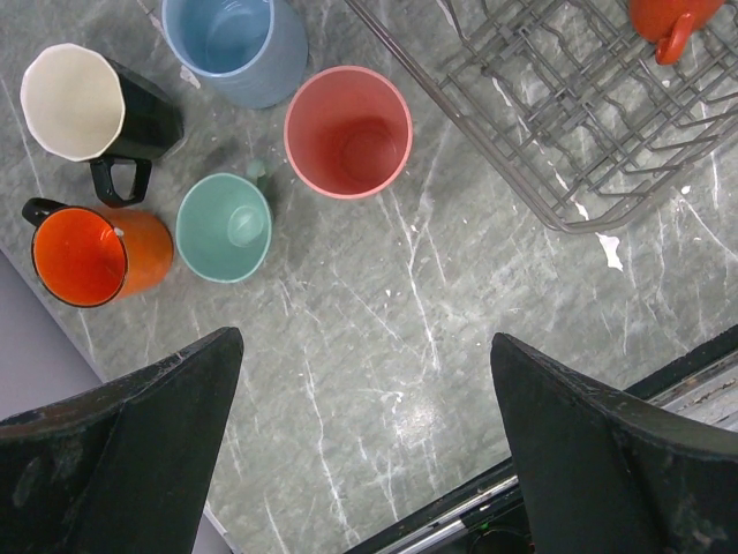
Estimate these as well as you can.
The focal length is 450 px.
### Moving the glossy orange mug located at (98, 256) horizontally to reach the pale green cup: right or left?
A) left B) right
B)

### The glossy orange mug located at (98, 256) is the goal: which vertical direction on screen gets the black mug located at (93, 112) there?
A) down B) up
A)

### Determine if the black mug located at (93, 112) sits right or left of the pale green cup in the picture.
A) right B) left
B)

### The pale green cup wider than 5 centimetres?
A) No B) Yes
B)

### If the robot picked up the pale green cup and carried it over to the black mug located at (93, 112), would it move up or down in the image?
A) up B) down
A)

